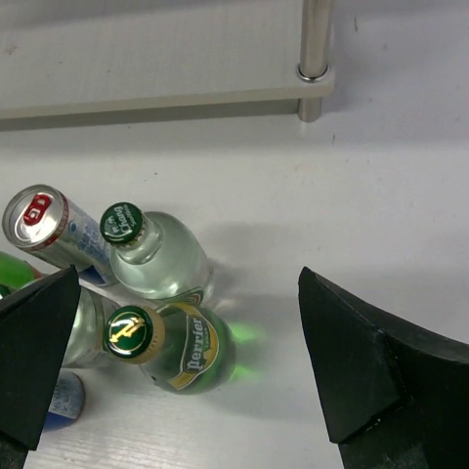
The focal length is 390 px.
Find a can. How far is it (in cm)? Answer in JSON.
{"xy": [43, 224], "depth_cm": 28.3}
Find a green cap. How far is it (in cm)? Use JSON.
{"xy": [121, 220], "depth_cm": 22.7}
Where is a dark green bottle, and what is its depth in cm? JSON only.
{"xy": [183, 346], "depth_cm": 22.2}
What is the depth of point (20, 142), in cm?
49.4
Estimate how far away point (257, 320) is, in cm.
35.5
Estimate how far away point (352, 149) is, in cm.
39.5
